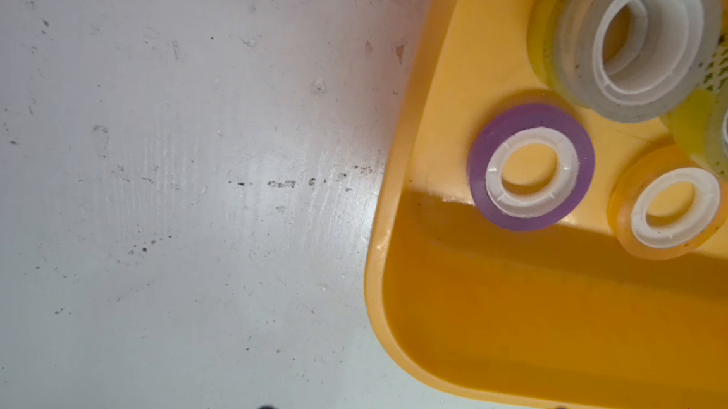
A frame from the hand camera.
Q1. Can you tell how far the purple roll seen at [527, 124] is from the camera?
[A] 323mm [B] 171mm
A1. [B] 171mm

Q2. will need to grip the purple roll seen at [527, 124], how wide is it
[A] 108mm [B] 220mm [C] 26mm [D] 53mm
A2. [D] 53mm

